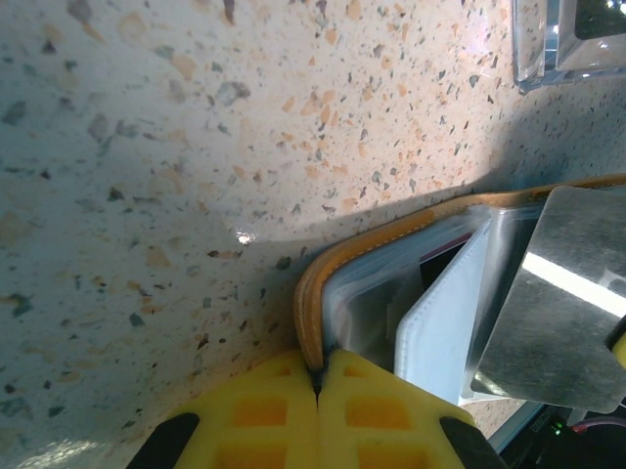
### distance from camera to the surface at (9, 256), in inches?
2.0

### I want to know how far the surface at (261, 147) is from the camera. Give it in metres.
0.069

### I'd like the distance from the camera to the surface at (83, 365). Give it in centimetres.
6.3

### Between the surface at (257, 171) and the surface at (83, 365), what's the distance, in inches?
1.8

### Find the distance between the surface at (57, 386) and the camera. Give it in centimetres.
6.1

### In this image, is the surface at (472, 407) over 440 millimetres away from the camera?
nope

